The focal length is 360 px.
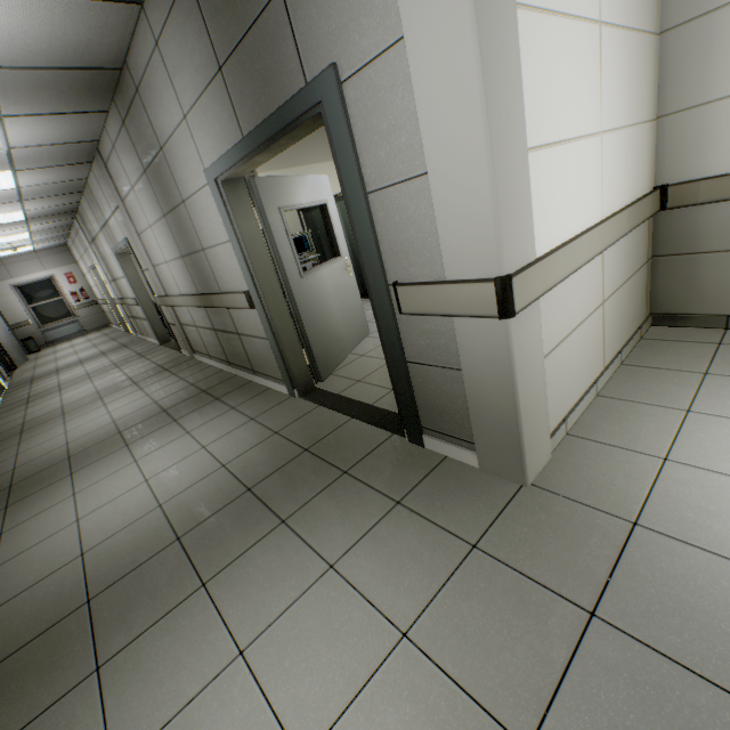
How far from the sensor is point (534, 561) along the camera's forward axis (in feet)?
5.20

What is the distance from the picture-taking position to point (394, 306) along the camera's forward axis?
2.13 metres

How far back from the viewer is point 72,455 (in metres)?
3.93

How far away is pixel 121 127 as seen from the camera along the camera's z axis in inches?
162

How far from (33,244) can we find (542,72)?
15503 mm

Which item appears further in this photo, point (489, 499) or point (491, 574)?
point (489, 499)

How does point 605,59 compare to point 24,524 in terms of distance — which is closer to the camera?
point 605,59

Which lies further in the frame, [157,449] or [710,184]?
[157,449]

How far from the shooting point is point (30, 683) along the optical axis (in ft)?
5.49

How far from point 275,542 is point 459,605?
1058mm

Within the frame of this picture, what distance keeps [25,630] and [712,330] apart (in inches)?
196

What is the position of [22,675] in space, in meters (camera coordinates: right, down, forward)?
(-1.61, 1.46, 1.72)

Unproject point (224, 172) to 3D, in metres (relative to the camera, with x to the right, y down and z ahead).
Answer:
(-1.10, -1.50, 2.86)

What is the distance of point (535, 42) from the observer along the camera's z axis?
59.6 inches

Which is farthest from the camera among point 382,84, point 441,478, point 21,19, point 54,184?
point 54,184

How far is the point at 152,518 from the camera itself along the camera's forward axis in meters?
2.56

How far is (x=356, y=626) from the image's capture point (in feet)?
5.02

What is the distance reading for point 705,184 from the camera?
258cm

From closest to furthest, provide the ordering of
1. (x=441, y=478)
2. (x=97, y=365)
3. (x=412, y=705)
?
(x=412, y=705), (x=441, y=478), (x=97, y=365)

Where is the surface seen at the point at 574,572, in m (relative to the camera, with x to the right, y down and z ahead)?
(0.86, 0.85, 1.50)

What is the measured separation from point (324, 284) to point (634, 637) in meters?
3.63

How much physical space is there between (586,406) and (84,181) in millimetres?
8453

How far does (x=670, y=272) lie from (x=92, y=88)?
5.53m
